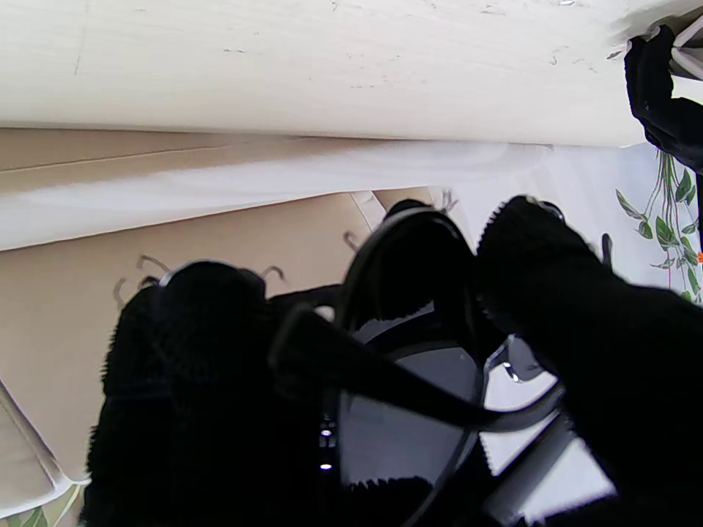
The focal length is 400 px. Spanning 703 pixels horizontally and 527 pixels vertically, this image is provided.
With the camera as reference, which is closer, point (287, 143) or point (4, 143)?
point (4, 143)

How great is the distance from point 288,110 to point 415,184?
228 mm

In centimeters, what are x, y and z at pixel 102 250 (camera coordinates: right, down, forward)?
(-22.6, -1.2, 37.1)

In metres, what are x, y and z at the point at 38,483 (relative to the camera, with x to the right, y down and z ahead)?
(-0.252, 0.177, 0.327)

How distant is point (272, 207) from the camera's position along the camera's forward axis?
0.450 m

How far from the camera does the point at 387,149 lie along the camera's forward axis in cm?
53.6

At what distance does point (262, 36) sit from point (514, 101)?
318 millimetres

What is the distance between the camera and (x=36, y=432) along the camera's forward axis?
33.0 centimetres

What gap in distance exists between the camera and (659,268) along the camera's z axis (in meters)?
0.808

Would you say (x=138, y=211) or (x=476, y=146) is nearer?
(x=138, y=211)

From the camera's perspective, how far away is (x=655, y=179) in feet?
2.819

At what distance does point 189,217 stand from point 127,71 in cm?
16.0

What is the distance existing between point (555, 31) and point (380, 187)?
0.266 m

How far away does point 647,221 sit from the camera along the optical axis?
81.5cm

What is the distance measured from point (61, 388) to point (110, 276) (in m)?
0.100

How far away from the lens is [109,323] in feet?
1.198

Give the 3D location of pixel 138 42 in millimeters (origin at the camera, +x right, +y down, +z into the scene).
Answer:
(-124, -129, 236)

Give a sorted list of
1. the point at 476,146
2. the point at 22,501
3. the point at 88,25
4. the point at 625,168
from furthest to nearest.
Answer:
the point at 625,168 > the point at 476,146 > the point at 22,501 > the point at 88,25

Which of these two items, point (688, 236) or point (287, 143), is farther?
point (688, 236)

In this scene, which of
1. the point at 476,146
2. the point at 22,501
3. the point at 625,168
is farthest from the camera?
the point at 625,168

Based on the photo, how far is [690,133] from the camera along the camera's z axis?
27.8 cm

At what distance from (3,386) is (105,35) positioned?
0.929ft

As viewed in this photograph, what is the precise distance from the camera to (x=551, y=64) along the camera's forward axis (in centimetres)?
35.1
